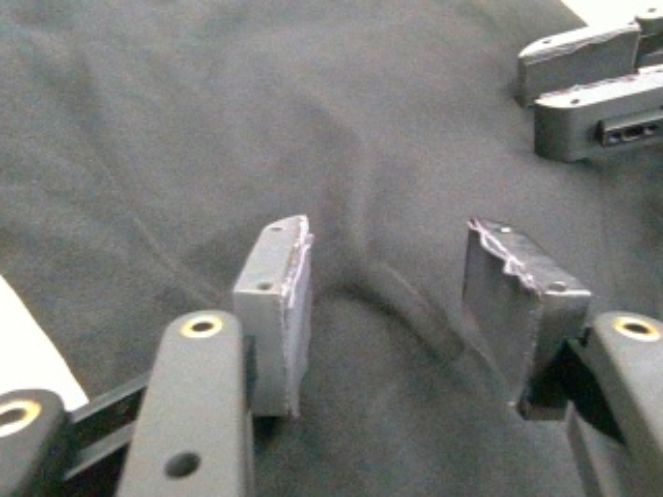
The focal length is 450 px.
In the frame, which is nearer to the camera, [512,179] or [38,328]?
[38,328]

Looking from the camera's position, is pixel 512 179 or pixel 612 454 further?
pixel 512 179

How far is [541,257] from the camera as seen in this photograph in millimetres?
83

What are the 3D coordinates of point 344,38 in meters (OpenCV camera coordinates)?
(0.005, -0.078, 0.166)

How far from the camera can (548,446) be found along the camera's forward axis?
10.5cm

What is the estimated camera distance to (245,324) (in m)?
0.07

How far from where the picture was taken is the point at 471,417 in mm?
115

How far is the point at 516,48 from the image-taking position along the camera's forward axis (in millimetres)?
201

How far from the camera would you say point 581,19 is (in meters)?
0.23

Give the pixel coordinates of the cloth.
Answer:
(371, 125)

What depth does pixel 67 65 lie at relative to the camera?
0.12 metres

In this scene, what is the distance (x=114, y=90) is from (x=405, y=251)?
9.2cm

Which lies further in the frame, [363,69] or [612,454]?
[363,69]

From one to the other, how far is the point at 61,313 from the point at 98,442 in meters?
0.04

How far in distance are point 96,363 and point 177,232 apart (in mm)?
37

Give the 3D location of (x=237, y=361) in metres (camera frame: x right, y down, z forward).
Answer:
(-0.013, 0.016, 0.062)

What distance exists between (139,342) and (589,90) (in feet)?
0.52

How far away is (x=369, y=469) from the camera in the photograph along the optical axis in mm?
103
